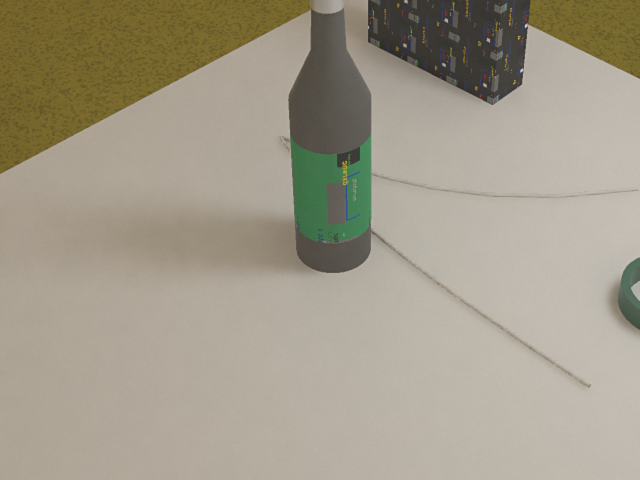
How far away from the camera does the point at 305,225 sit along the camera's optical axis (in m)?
1.20

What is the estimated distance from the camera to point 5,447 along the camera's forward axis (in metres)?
1.07

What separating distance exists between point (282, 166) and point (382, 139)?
0.12 meters

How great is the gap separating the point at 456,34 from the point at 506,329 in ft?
1.32

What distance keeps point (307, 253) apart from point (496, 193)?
223 mm

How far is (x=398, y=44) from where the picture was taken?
4.879 ft

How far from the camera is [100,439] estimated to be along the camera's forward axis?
1.08 metres

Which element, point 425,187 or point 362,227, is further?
point 425,187

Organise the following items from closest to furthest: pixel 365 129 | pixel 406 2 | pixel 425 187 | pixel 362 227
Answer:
pixel 365 129 → pixel 362 227 → pixel 425 187 → pixel 406 2

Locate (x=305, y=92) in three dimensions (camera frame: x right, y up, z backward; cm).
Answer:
(-1.3, 13.1, -110.0)

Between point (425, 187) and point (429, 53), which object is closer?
point (425, 187)

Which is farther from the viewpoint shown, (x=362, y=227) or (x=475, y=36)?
(x=475, y=36)

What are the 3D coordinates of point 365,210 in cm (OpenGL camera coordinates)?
(4.4, 2.8, -119.3)

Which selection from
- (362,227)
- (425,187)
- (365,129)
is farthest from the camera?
(425,187)

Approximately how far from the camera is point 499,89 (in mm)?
1417

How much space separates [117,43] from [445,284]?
87.13 inches

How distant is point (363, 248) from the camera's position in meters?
1.22

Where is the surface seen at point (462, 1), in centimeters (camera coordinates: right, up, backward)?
(15.8, 26.5, -137.3)

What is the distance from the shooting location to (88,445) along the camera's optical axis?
1.07m

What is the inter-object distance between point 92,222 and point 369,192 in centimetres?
30.4

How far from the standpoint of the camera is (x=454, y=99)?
56.48 inches

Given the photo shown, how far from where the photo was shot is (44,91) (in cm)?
309.6

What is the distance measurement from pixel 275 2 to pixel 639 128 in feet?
6.94
